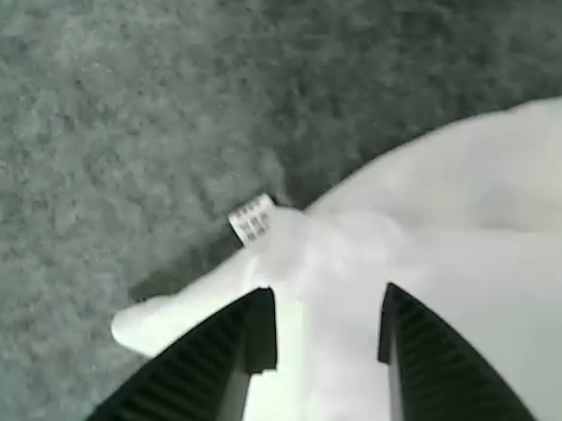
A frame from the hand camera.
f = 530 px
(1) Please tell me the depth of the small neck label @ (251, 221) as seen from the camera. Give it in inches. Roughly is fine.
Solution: I'd say 6 in.
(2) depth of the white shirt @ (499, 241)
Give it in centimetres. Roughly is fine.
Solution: 16 cm or so.
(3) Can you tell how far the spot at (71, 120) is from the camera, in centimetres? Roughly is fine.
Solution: Around 15 cm.
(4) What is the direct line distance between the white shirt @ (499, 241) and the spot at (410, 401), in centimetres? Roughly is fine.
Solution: Looks like 8 cm.
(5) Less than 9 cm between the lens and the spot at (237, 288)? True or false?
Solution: false
